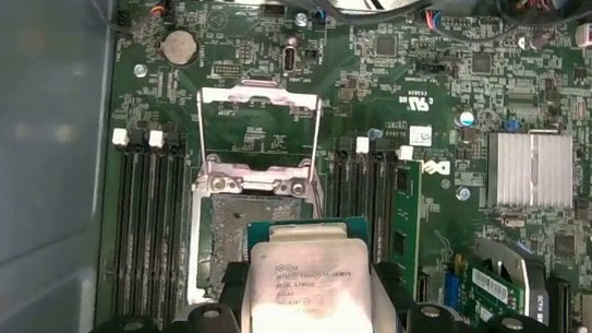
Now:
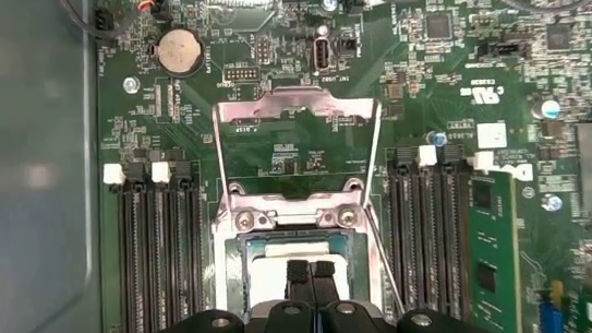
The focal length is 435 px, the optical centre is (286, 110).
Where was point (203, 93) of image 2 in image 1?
[195, 82]
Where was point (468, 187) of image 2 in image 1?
[394, 173]
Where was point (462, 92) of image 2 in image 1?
[400, 99]
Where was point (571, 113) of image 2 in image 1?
[486, 124]
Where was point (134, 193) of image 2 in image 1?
[134, 154]
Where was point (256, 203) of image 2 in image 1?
[227, 170]
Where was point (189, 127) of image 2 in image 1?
[181, 107]
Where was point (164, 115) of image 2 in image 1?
[163, 96]
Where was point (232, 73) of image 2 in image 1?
[220, 68]
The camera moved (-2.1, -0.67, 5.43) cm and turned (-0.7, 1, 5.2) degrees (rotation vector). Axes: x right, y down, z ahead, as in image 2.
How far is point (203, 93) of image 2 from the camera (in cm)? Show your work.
Same point in image 1: (195, 82)
Lens distortion: small
With the camera's turn undone = (195, 82) rotated by (0.7, -1, -5.2) degrees = (185, 85)
Shift in x = 185 - 203 = -18 px
Pixels from centre = 185 - 286 = -101 px
Depth = (focal length * move right - pixels from centre * move ahead) / shift = (435 * (-2.1) - (-101) * 5.43) / (-18) = (-913.5 - (-548.43)) / (-18) = -365.07 / (-18) = 20.3 cm
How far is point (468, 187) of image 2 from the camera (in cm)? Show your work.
Same point in image 1: (394, 173)
Lens distortion: small
With the camera's turn undone = (394, 173) rotated by (0.7, -1, -5.2) degrees = (391, 158)
Shift in x = 391 - 468 = -77 px
Pixels from centre = 391 - 286 = 105 px
Depth = (focal length * move right - pixels from centre * move ahead) / shift = (435 * (-2.1) - 105 * 5.43) / (-77) = (-913.5 - 570.15) / (-77) = -1483.65 / (-77) = 19.3 cm
